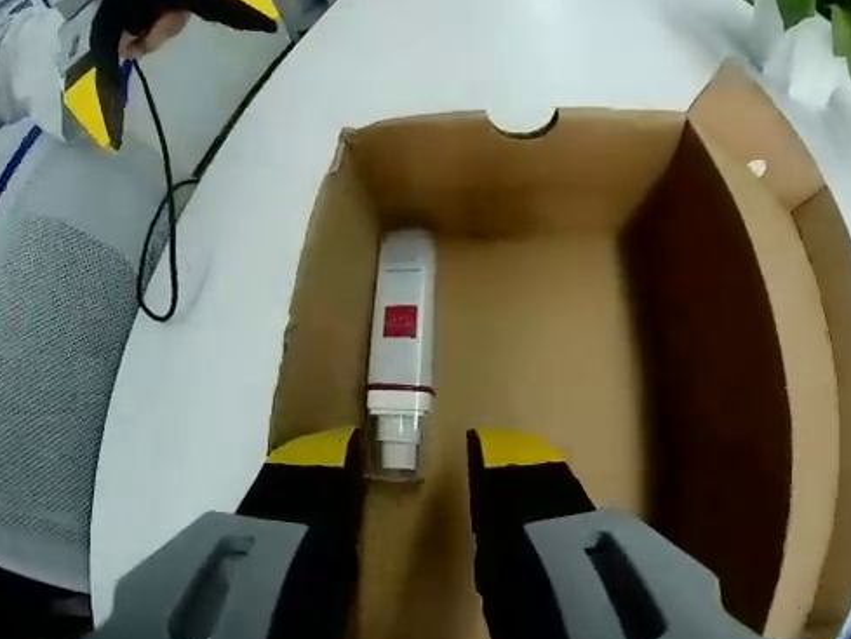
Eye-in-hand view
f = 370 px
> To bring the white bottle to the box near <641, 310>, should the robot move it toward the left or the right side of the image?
right
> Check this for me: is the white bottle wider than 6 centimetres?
no
